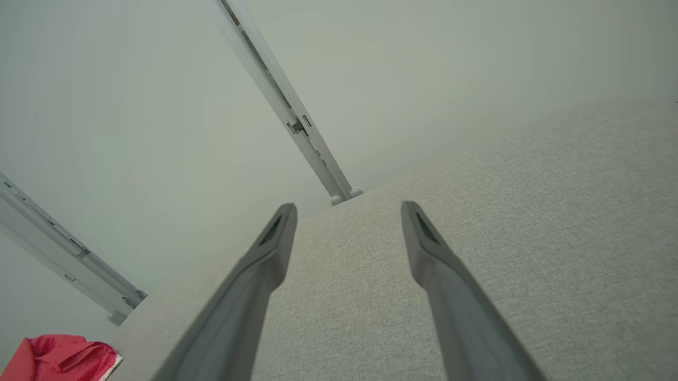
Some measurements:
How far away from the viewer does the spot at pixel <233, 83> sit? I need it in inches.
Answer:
Close to 26.8 in.
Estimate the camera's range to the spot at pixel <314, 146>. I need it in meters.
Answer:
The depth is 0.744 m.
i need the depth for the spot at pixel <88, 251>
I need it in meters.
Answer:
Approximately 1.021 m.
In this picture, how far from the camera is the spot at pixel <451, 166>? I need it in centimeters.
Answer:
The spot at pixel <451, 166> sits about 40.5 cm away.
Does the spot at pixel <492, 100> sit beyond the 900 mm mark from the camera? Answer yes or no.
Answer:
no
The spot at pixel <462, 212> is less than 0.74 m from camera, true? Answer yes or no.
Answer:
yes
